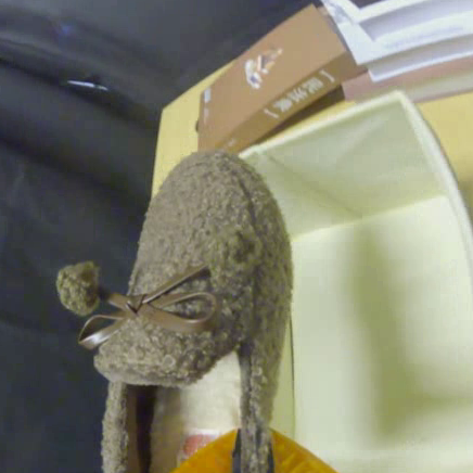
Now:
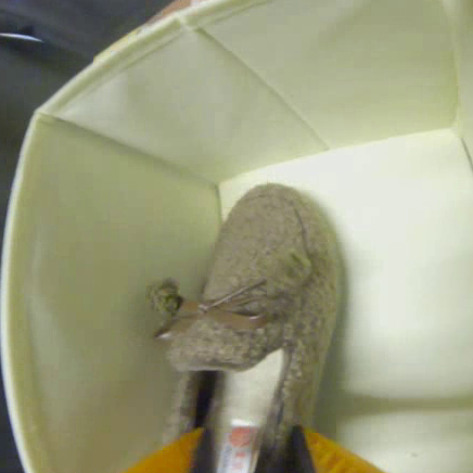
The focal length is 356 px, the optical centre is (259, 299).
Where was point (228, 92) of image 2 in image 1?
[294, 188]
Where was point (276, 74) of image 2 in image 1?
[325, 177]
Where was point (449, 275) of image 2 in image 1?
[453, 313]
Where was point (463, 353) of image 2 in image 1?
[463, 369]
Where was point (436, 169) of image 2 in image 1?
[445, 233]
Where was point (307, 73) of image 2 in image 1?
[346, 176]
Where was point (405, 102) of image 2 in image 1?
[417, 187]
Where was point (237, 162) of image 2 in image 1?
[302, 229]
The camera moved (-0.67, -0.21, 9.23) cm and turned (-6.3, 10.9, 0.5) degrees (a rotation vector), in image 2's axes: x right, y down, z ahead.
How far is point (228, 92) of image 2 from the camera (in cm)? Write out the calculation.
Match in image 1: (294, 188)
Lens distortion: too large to triangulate
Depth ≈ 15.5 cm
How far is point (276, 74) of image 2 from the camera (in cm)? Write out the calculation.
Match in image 1: (325, 177)
Lens distortion: too large to triangulate
Depth ≈ 13.9 cm
